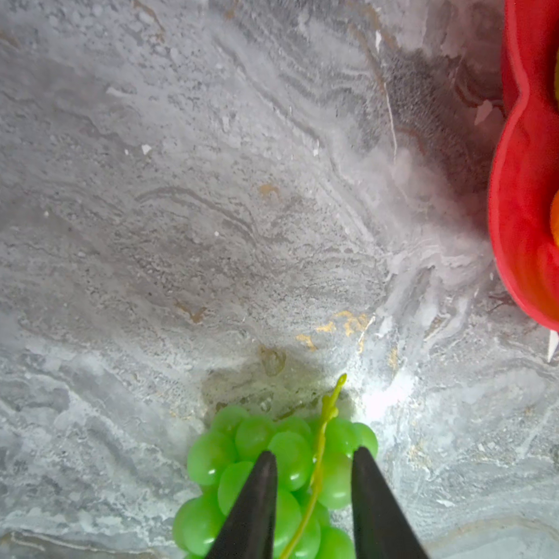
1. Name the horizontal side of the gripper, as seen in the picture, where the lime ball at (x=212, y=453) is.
left
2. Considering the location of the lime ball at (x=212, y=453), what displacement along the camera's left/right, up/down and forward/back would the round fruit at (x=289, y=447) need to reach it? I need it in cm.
left: 3.1 centimetres, down: 0.5 centimetres and forward: 0.7 centimetres
